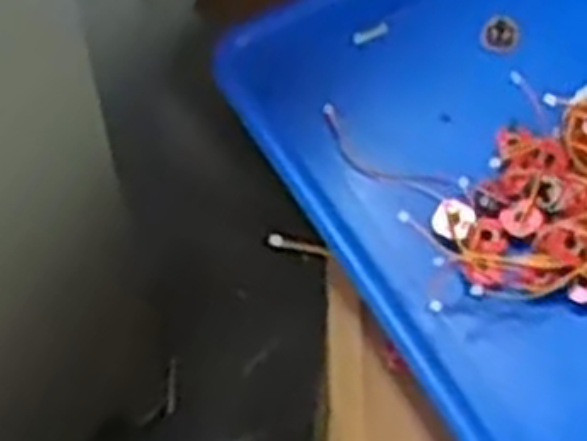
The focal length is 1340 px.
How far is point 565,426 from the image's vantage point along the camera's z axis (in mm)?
624

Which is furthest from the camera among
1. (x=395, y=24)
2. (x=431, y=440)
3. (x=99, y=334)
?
(x=99, y=334)

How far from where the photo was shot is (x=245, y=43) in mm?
691

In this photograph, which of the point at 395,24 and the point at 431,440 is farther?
the point at 395,24

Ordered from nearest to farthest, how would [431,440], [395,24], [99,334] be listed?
[431,440] → [395,24] → [99,334]

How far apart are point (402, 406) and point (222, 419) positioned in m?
0.363

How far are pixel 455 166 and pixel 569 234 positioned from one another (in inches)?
2.99

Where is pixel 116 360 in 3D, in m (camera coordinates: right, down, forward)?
(-0.124, 0.098, 0.956)

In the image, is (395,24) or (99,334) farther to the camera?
(99,334)

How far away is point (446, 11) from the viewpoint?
737 millimetres

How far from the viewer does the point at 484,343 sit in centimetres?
64.6

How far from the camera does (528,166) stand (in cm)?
67.7

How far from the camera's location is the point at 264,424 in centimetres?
97.2

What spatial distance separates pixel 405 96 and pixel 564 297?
5.46 inches

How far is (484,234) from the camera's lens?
662 mm

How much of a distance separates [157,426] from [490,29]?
403 millimetres

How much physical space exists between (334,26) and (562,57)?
0.126 m

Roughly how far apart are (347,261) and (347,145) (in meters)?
0.079

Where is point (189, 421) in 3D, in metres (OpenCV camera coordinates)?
(-0.073, 0.142, 0.967)

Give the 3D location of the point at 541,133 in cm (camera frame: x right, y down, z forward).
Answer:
(12.8, -4.5, 68.4)

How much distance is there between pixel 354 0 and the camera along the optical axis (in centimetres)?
73.7

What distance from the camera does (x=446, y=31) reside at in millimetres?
730
